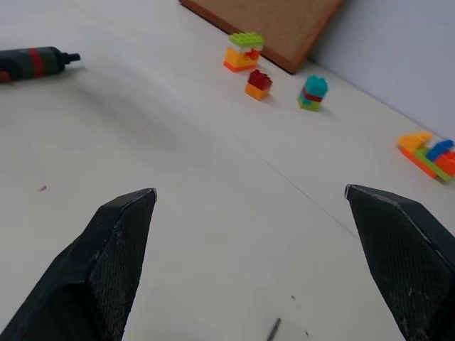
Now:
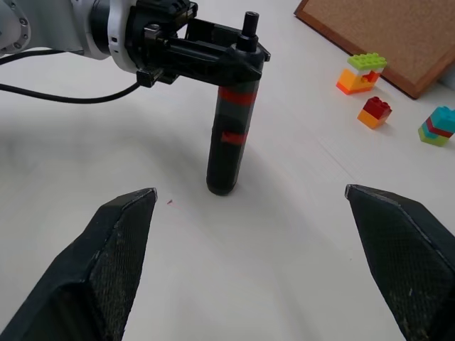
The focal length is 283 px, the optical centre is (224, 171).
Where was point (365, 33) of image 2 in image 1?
[244, 17]
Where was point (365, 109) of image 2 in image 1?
[249, 82]
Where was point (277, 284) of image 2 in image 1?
[175, 250]
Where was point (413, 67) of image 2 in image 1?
[287, 46]
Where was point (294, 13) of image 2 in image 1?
[179, 1]
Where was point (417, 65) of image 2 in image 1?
[290, 44]
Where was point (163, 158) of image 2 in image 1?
[33, 144]
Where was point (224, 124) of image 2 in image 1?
moved
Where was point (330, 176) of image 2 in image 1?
[222, 144]
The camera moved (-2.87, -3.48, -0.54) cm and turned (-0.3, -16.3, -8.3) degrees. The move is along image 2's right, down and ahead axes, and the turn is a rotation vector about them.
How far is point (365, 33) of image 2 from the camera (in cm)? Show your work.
In image 1: (244, 17)
Lens distortion: small
With the camera's turn undone = (244, 17) rotated by (0.3, 16.3, 8.3) degrees = (354, 14)
Parallax in y = 14 - 33 = -19 px
Pixels from centre = 14 - 171 = -157 px
Depth = (focal length * move down - pixels from centre * move ahead) / parallax = (283 * (-3.48) - (-157) * (-0.54)) / (-19) = (-984.84 - 84.78) / (-19) = -1069.62 / (-19) = 56.3 cm
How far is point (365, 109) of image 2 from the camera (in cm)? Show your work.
In image 1: (249, 82)
Lens distortion: small
With the camera's turn undone = (249, 82) rotated by (0.3, 16.3, 8.3) degrees = (349, 85)
Parallax in y = 85 - 109 = -24 px
Pixels from centre = 85 - 171 = -86 px
Depth = (focal length * move down - pixels from centre * move ahead) / parallax = (283 * (-3.48) - (-86) * (-0.54)) / (-24) = (-984.84 - 46.44) / (-24) = -1031.28 / (-24) = 43.0 cm
